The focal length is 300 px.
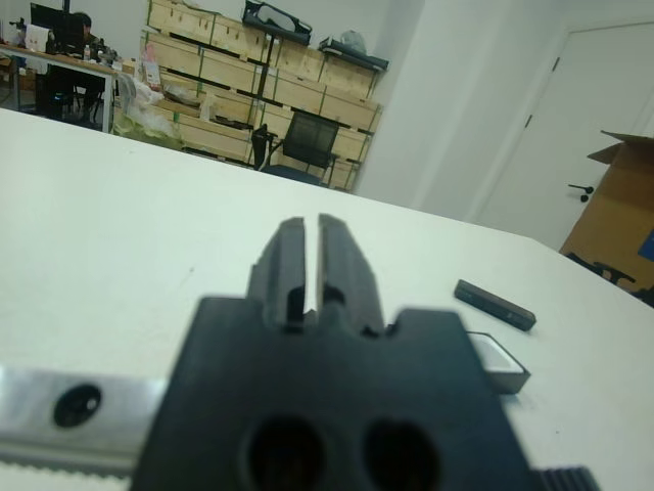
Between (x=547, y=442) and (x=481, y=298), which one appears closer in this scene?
(x=547, y=442)

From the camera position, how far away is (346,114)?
286.5 centimetres

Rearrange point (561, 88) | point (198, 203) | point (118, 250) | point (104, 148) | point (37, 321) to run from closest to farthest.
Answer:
point (37, 321)
point (118, 250)
point (198, 203)
point (104, 148)
point (561, 88)

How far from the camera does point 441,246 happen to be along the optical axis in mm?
556

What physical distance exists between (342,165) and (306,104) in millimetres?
674

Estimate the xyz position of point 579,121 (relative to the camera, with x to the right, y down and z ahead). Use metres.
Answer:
(2.092, -0.973, 2.283)

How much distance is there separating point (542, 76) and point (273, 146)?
252.7 cm

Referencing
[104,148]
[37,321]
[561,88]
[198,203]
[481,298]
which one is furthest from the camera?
[561,88]

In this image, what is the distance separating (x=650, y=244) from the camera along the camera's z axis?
1463mm

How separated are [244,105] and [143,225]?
9.820 ft

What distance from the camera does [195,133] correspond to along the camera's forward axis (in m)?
2.61

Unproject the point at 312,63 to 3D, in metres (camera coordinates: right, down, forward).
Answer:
(0.030, -1.795, 2.953)

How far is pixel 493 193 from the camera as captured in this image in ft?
9.86

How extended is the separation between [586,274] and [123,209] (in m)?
0.89

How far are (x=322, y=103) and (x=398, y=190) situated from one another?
1.12 meters

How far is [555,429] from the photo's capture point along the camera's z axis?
214mm

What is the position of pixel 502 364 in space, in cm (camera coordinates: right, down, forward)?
(14.9, 9.0, 23.1)

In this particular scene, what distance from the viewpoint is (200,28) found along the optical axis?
8.775 ft

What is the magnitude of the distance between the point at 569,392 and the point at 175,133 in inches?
107.29

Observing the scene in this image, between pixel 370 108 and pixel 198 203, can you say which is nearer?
pixel 198 203

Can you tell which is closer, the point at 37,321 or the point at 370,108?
the point at 37,321

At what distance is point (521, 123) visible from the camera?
2845 millimetres

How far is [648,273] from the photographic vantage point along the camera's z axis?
144.2 centimetres
